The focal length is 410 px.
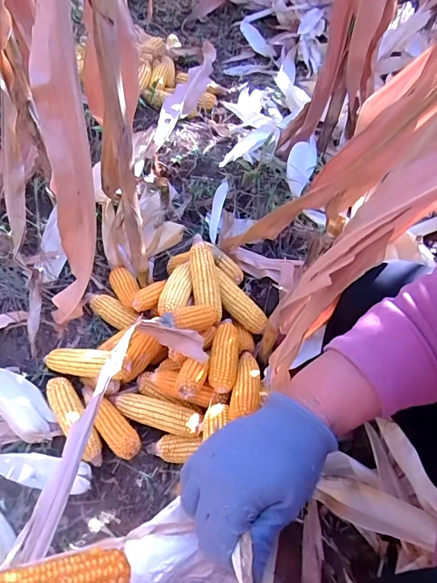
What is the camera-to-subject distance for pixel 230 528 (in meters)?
0.28

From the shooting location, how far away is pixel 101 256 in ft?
3.29

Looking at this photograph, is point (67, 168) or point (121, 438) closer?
point (67, 168)

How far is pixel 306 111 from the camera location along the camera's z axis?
1.07 m

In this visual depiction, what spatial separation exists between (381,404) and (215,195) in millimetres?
790

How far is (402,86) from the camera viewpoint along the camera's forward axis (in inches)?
20.15

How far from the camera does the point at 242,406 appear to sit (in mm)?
678

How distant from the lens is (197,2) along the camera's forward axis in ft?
5.36

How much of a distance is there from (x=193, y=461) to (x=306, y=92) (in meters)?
1.31

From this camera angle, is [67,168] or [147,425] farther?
[147,425]

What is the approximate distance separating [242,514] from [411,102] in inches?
17.90

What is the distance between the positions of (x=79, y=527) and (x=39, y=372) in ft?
0.93

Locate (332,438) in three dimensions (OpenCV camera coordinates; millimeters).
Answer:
(84, 108, 309)

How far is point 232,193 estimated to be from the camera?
40.79 inches

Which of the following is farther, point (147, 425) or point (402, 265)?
point (147, 425)

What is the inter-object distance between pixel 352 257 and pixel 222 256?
49.4cm

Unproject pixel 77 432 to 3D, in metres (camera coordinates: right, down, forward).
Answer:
(-0.202, 0.202, 0.590)

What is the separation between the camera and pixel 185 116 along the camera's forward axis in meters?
1.27

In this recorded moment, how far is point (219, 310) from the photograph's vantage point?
32.98 inches

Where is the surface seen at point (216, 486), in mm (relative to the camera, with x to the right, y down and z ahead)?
(-2, 137, 293)

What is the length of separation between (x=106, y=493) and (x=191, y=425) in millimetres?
194

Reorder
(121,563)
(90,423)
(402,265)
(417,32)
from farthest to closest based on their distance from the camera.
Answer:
(417,32) > (90,423) > (402,265) > (121,563)

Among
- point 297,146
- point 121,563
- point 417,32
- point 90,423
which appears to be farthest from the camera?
point 417,32
